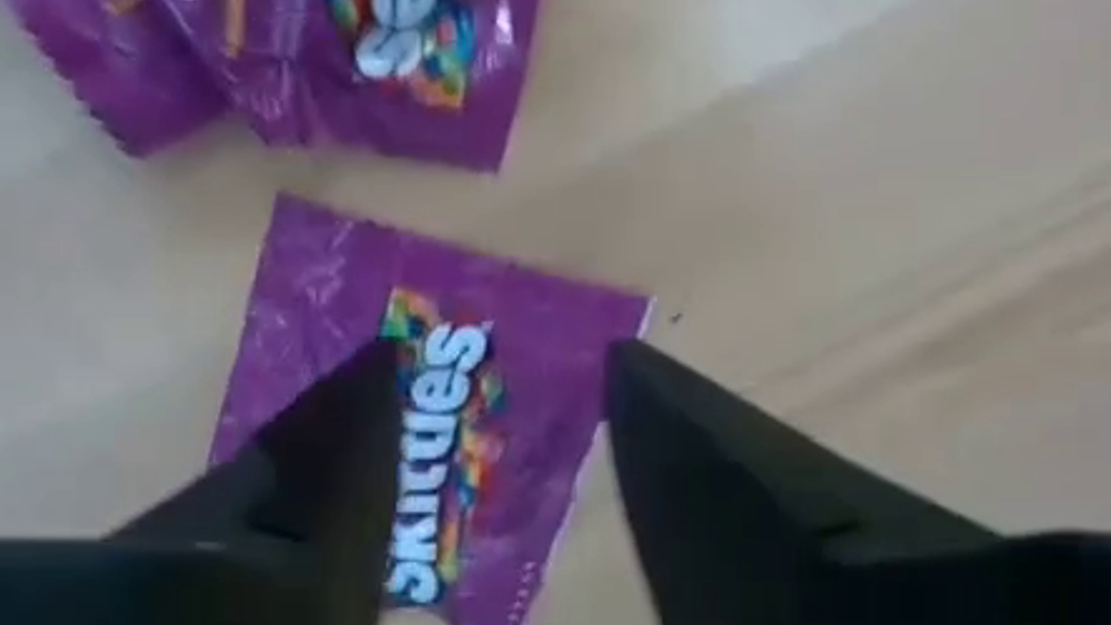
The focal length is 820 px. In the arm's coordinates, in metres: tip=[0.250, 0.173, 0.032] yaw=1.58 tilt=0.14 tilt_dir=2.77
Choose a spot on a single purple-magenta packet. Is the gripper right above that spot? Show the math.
Single purple-magenta packet: at (435, 405)
Where the gripper would land: (488, 300)
Gap right in the image ≈ -0.010 m
Gap up in the image ≈ -0.019 m
Image right, in the arm's axes = (cos(yaw), sin(yaw)) = (cos(1.58), sin(1.58)) = (-0.009, 1.000)
Image up, in the arm's axes = (-sin(yaw), cos(yaw)) = (-1.000, -0.009)
Move = gap right × image right + gap up × image up = -0.010 × (-0.009, 1.000) + (-0.019) × (-1.000, -0.009) = (0.019, -0.010) m
New position = tip + move = (0.250, 0.173) + (0.019, -0.010) = (0.269, 0.163) m
Distance to move = √(0.019² + (-0.010)²) = 0.021 m
Lined up (within 0.02 m)? 0.021 ≥ 0.02, so no
